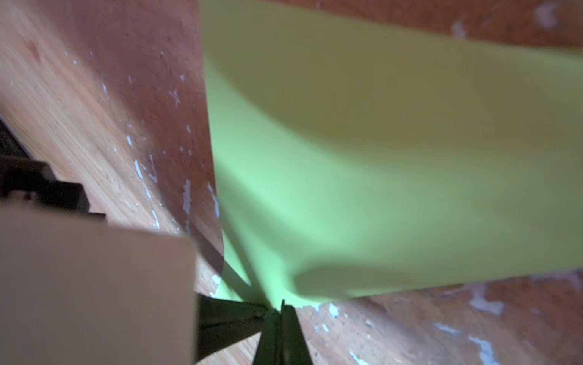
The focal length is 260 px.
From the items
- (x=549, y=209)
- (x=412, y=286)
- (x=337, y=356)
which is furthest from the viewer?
(x=337, y=356)

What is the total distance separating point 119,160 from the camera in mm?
158

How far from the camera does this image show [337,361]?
11.6 cm

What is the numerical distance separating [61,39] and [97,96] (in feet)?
0.14

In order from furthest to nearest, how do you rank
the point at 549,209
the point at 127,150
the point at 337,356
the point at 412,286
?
1. the point at 127,150
2. the point at 337,356
3. the point at 412,286
4. the point at 549,209

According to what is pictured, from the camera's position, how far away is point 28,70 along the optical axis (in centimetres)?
18.8

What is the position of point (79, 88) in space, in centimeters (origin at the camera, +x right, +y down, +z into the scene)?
(-13.7, -5.7, 15.8)

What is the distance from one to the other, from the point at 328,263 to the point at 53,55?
0.21 metres

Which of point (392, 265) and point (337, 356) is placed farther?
point (337, 356)

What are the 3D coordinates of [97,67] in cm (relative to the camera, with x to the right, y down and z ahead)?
(-11.2, -6.2, 14.0)

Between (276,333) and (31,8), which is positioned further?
(31,8)

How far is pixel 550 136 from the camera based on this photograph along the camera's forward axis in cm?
6.0

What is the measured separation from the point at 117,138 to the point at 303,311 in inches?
5.60

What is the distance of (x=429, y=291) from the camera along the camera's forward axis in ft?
0.28

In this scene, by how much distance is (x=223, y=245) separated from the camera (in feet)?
0.43

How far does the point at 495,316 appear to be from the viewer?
78mm

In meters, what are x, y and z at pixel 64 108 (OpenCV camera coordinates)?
(-0.165, -0.050, 0.177)

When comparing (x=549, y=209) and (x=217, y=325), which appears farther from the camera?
(x=217, y=325)

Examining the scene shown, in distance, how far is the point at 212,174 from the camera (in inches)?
4.69

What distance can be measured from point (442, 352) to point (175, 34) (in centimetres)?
15.1

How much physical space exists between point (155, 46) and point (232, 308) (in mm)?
114

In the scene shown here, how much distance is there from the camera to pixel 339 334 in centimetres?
11.0

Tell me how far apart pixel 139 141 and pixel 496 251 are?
0.16 meters
